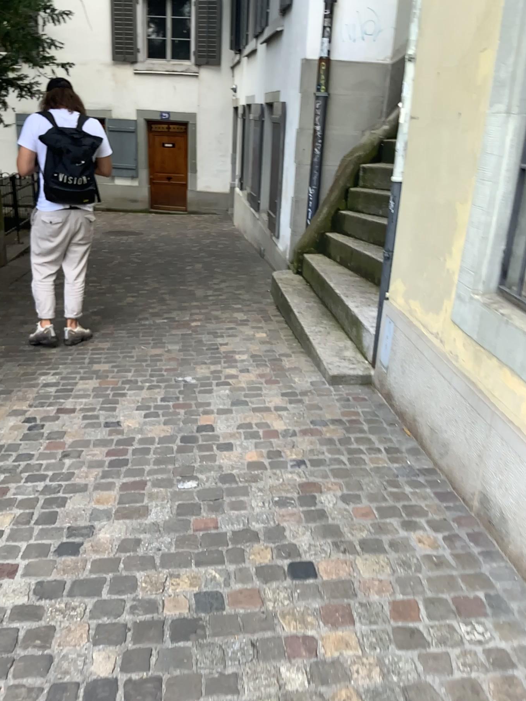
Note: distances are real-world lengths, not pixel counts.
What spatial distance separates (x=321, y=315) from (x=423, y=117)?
2076mm

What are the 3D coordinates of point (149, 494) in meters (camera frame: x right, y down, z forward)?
(-0.46, 0.58, 2.50)

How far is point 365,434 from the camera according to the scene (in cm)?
303

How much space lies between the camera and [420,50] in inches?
117

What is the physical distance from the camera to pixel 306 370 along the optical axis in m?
3.87

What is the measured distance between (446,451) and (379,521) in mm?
489

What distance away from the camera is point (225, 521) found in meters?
2.32

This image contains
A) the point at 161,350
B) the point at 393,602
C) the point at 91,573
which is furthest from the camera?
the point at 161,350

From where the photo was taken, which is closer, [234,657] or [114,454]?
[234,657]

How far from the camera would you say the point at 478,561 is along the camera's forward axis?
2070 mm

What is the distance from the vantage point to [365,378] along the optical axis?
145 inches

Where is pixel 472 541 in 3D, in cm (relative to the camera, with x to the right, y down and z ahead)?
(73, 67, 218)

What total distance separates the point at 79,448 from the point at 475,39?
2.40 m

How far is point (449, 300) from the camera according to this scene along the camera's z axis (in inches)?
104

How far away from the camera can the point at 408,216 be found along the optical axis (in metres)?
3.16

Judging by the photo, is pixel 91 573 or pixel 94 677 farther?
pixel 91 573

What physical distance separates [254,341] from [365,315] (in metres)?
0.83

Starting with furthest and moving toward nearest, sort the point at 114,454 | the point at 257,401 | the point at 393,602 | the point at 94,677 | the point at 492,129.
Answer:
the point at 257,401
the point at 114,454
the point at 492,129
the point at 393,602
the point at 94,677

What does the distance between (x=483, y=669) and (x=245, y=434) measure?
160 centimetres

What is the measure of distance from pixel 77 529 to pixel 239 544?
1.98 feet

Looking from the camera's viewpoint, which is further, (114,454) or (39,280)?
(39,280)

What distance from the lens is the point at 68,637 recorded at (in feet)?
5.79

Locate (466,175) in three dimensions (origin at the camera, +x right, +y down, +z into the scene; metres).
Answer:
(0.82, -0.70, 2.50)
